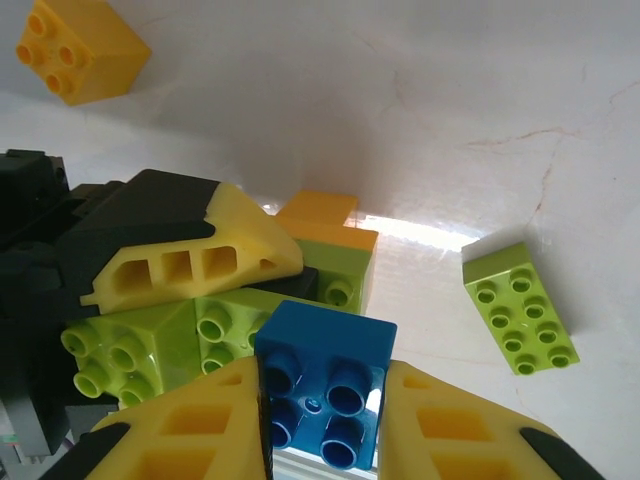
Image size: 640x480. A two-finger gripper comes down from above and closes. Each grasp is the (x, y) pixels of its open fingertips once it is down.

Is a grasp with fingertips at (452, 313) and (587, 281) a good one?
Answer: Yes

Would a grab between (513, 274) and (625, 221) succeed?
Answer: No

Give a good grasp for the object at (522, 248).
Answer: [[467, 321], [576, 288]]

